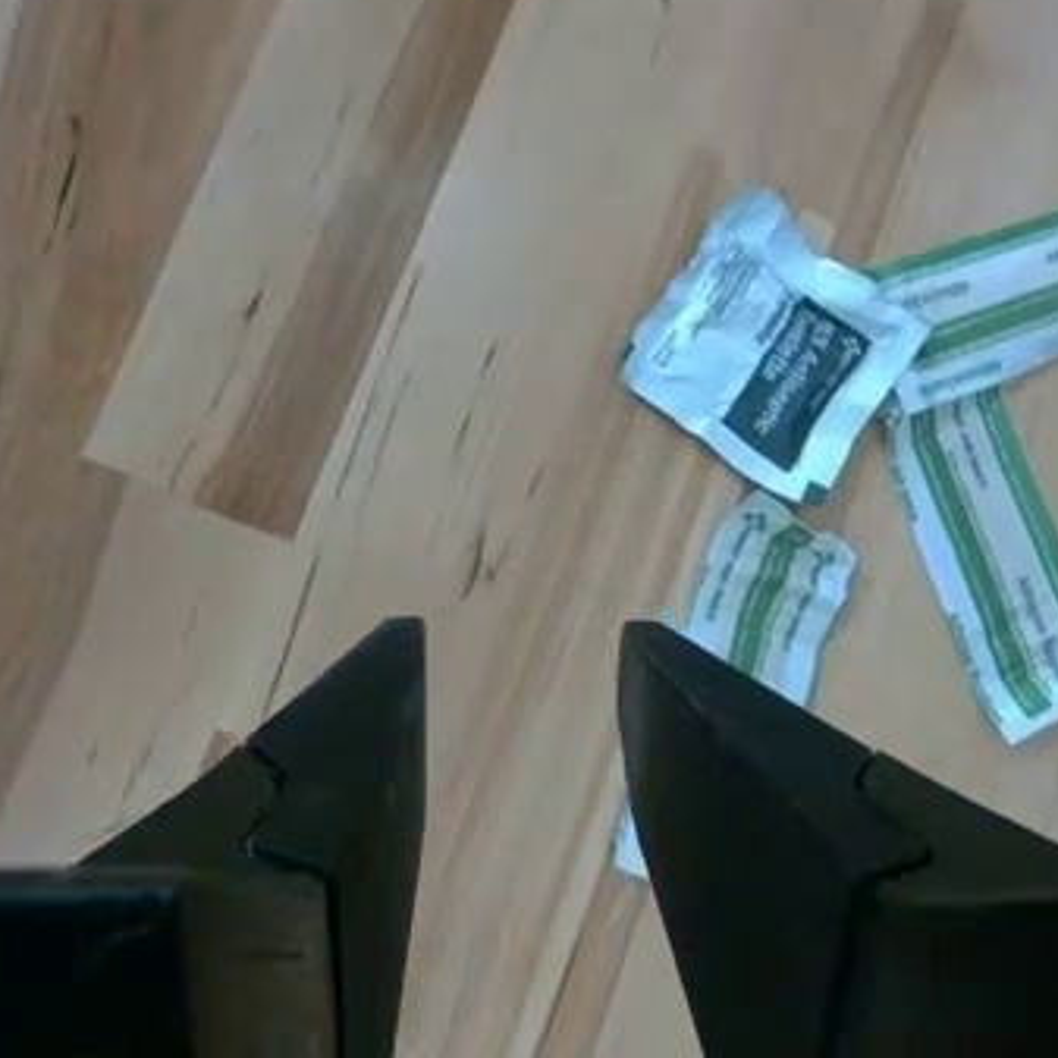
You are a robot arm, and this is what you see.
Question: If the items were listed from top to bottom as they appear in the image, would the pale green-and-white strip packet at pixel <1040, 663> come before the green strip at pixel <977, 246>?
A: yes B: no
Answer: B

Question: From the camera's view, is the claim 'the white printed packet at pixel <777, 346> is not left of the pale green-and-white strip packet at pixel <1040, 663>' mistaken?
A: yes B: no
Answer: A

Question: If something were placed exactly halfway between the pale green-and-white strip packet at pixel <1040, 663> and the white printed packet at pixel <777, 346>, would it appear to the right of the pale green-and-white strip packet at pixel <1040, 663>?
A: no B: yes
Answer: A

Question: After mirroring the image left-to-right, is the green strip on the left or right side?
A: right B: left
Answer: B

